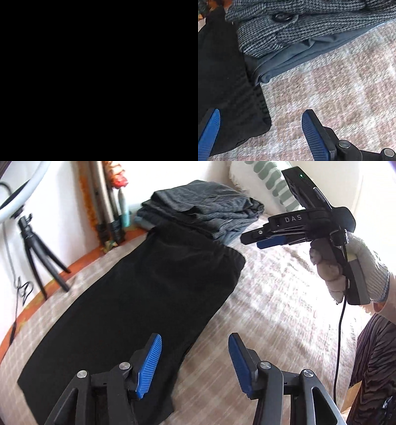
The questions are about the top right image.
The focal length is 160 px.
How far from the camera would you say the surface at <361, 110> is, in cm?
I'd say 14.7 cm.

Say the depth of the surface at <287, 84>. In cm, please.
Roughly 18.0 cm.

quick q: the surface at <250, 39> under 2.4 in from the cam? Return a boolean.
False

